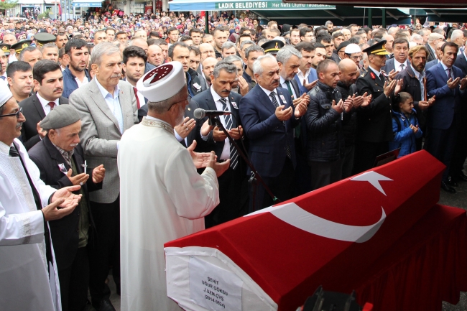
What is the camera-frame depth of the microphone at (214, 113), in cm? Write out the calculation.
Opposite edges: (193, 113), (231, 113)
Real size parallel to the image plane ≈ 22.4 cm
Size in pixels = 231 - 193 = 38 px
Focal length ≈ 470 px
Depth = focal length × real size / size in pixels = 470 × 22.4 / 38 = 277.1 cm
